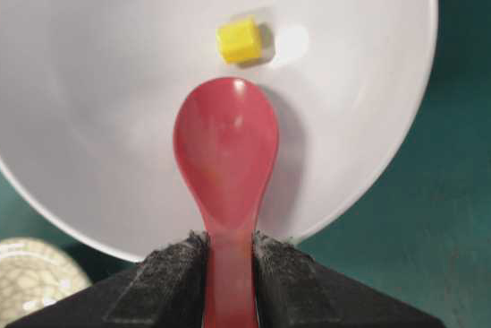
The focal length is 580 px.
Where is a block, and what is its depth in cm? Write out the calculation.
Pixel: (240, 40)
Endpoints: (218, 46), (260, 36)
Size in pixels = √((260 − 218)² + (46 − 36)²) = 43 px
Real size ≈ 1.7 cm
Depth = focal length × real size ÷ size in pixels = 580 × 1.7 ÷ 43 = 22.9 cm
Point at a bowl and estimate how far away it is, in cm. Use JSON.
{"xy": [75, 107], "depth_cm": 21.8}
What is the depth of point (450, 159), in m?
0.245
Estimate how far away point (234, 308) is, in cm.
15.1
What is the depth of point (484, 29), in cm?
23.6
